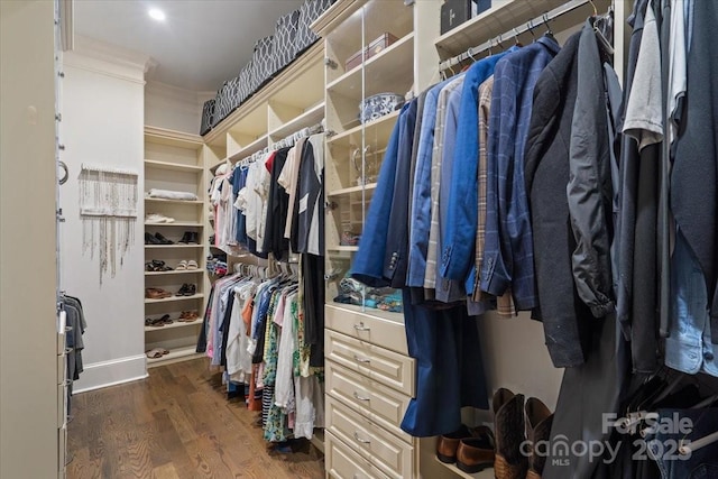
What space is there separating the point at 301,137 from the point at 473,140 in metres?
1.32

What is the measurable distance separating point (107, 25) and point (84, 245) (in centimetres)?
181

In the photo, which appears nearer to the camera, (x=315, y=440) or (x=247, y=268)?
(x=315, y=440)

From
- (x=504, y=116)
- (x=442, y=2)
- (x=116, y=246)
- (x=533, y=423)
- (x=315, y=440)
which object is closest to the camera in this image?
(x=504, y=116)

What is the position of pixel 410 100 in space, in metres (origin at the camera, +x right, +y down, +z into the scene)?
(0.21, -0.56, 1.33)

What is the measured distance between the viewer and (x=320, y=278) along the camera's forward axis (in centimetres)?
183

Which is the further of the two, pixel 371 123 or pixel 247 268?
pixel 247 268

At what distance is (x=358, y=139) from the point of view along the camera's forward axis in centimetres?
163

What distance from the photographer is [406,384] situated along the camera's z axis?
1211 mm

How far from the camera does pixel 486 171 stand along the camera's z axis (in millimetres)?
897

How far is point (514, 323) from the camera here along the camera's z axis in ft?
4.25

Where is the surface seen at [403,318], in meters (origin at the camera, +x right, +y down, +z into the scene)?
(0.18, 0.31, 1.33)

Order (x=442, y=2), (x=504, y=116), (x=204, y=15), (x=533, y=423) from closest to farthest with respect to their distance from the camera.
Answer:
1. (x=504, y=116)
2. (x=533, y=423)
3. (x=442, y=2)
4. (x=204, y=15)

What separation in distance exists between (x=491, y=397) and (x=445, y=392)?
0.34m

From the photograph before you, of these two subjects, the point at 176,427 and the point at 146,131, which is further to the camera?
the point at 146,131

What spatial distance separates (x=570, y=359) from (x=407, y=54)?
1310 millimetres

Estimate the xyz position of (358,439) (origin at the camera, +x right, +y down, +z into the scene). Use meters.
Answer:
(0.00, 0.88, 1.46)

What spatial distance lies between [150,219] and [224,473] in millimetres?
2574

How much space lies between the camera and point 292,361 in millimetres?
1864

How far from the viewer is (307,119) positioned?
2203 millimetres

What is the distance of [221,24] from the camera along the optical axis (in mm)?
2570

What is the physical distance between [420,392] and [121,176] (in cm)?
327

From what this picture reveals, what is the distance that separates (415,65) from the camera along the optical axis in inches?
50.7
